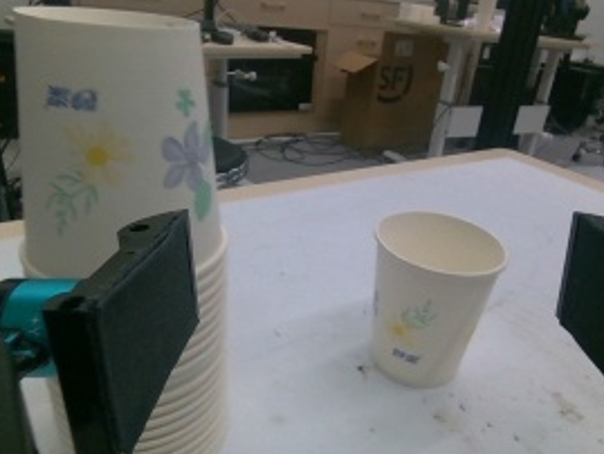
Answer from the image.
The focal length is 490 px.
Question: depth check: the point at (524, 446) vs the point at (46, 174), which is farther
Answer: point at (524, 446)

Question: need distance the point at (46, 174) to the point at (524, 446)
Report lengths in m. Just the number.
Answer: 0.24

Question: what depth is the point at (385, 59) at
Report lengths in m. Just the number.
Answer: 2.48

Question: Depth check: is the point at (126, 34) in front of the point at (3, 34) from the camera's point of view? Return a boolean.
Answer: true

